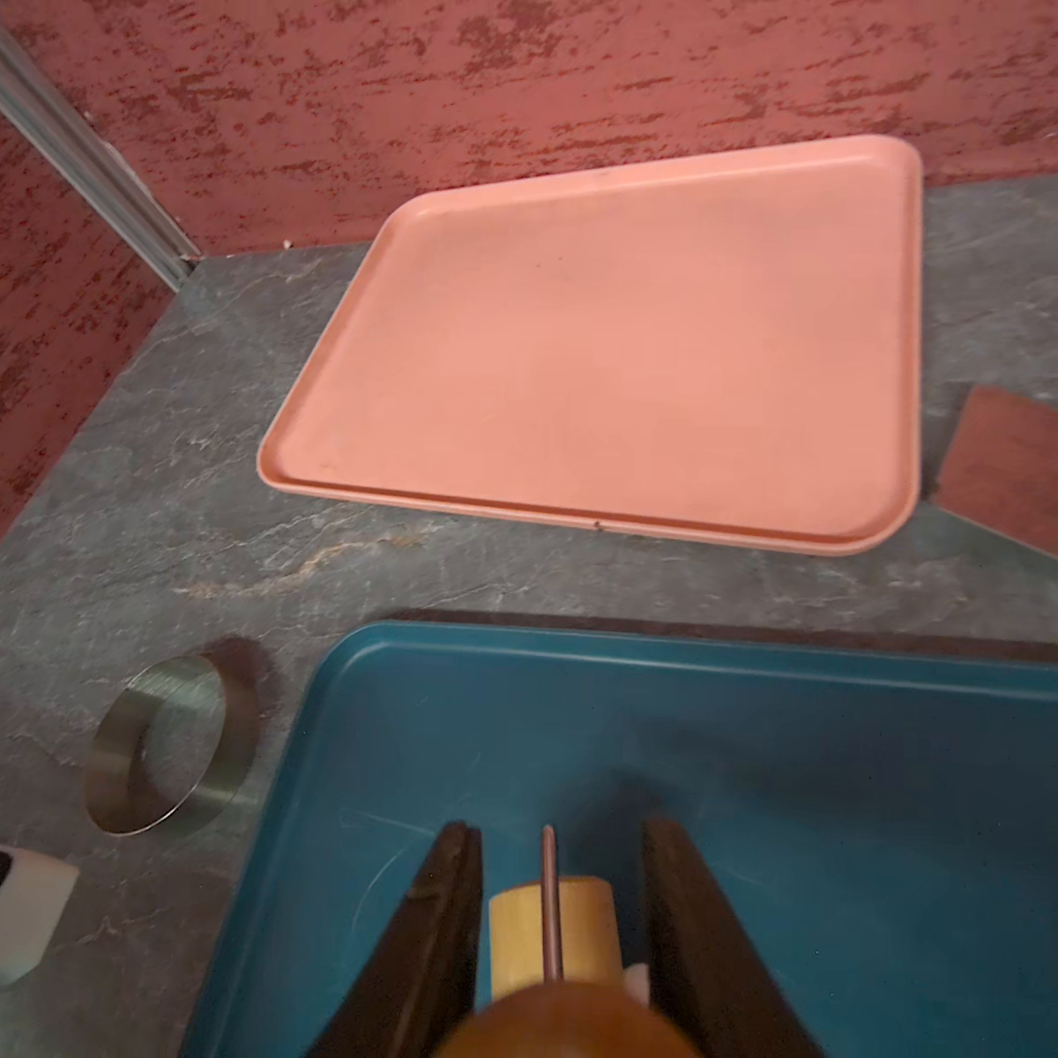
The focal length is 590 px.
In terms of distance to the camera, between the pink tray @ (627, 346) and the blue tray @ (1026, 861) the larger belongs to the pink tray.
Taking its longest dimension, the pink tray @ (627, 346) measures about 0.383 metres.
